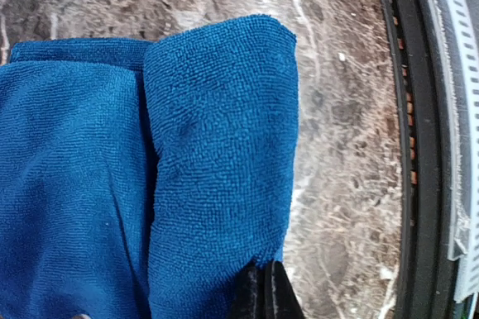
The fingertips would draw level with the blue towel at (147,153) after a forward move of 3.5 cm.
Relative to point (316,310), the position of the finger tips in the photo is higher.
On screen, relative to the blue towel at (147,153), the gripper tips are lower.
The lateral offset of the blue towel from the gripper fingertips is 4.9 cm to the left.
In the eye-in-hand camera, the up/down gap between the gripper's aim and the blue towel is 3.0 cm up.
